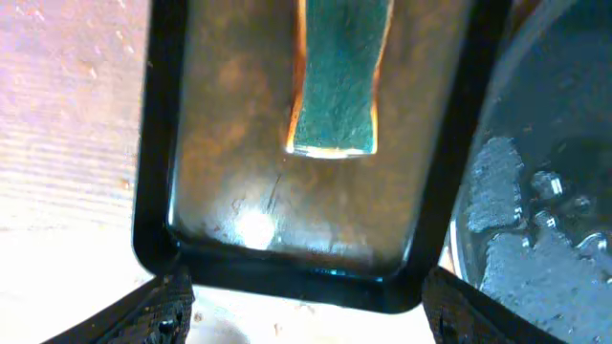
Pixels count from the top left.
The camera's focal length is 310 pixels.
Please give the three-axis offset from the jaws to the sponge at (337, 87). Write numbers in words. Two centimetres to the right / four centimetres up / eleven centimetres forward.
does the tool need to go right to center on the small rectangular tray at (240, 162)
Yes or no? No.
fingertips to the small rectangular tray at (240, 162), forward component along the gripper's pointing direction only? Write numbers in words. Twelve centimetres.
